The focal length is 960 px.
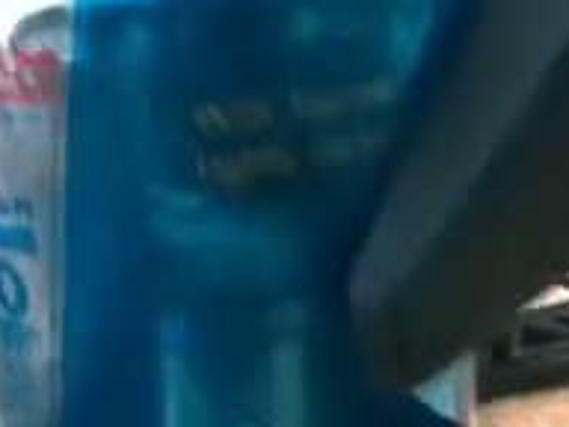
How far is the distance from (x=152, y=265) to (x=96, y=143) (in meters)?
0.01

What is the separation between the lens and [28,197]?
0.07 metres

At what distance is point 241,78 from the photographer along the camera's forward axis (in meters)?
0.07

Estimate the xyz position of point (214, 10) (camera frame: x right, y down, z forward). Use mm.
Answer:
(-5, -14, 68)

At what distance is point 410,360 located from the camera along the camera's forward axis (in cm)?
7.8

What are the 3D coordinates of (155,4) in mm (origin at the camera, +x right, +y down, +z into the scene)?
(-9, -14, 68)

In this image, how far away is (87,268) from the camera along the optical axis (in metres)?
0.07

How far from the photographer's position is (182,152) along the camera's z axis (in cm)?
7.2

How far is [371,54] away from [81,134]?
0.02 meters

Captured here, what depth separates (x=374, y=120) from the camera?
76 millimetres

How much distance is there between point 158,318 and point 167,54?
21mm

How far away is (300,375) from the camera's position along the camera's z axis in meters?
0.08

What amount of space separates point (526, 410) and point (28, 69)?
0.57 m

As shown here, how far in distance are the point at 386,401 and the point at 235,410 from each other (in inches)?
0.52

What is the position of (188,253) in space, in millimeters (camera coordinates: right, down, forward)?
(-8, 3, 74)

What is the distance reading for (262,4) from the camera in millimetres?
69

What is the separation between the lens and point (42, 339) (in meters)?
0.08
